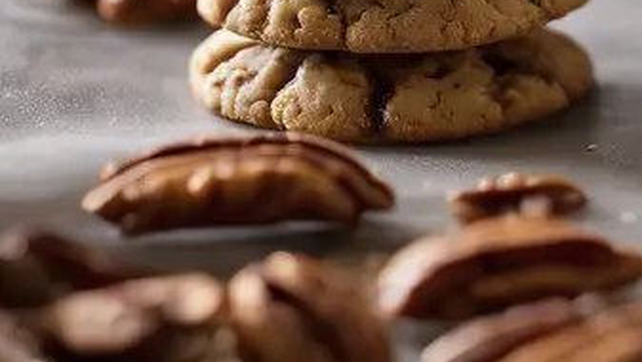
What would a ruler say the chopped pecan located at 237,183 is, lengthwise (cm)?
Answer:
Roughly 4.3 cm.
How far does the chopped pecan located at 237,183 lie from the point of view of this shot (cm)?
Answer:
I'd estimate 44.6 cm.
